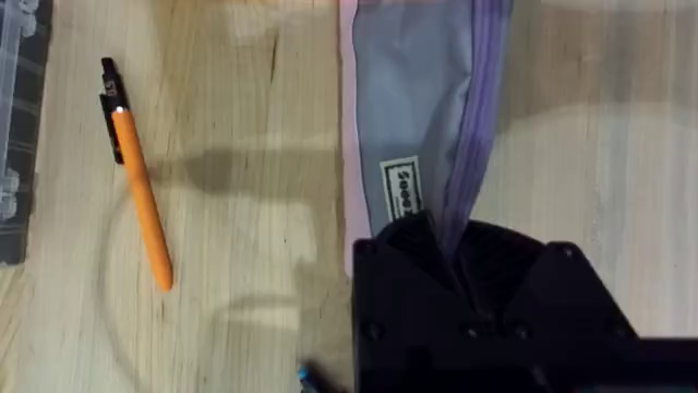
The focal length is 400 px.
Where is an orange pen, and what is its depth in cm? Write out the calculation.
Location: (115, 99)
Edges: (102, 59), (165, 291)
Size in the image = √((165 - 102)² + (291 - 59)²) = 240 px
Physical size ≈ 14.6 cm
Depth = focal length × physical size / size in the image = 400 × 14.6 / 240 = 24.3 cm
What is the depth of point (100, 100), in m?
0.240
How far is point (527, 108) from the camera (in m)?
0.275
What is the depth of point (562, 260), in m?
0.133
